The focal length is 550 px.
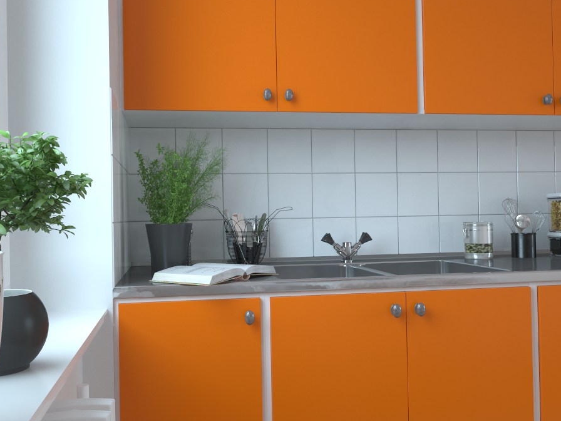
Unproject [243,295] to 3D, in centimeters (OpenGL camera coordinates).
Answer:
(-11, -24, -159)

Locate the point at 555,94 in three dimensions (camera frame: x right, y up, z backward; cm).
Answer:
(104, 44, -214)

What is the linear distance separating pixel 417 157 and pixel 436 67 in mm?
468

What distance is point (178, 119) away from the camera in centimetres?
204

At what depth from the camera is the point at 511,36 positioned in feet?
6.91

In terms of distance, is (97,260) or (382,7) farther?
(382,7)

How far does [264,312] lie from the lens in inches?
63.1

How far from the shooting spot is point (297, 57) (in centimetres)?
194

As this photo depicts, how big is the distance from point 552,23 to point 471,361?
1321mm

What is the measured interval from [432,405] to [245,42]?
1.32 m

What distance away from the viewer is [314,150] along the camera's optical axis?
232cm

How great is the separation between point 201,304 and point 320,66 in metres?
0.94

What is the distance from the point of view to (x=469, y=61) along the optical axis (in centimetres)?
207

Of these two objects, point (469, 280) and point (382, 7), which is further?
point (382, 7)

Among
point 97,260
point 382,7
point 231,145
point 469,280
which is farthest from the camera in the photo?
point 231,145

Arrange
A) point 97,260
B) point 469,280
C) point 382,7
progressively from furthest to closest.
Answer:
point 382,7, point 469,280, point 97,260

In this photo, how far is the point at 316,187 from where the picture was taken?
7.61 ft

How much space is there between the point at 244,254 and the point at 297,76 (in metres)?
0.69

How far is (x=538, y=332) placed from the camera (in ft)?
5.81

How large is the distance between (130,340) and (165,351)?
0.10m

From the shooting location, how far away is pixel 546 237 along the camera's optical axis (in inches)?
99.4

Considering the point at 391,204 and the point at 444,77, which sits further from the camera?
the point at 391,204

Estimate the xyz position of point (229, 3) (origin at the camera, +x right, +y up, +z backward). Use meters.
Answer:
(-0.18, 0.71, -1.90)
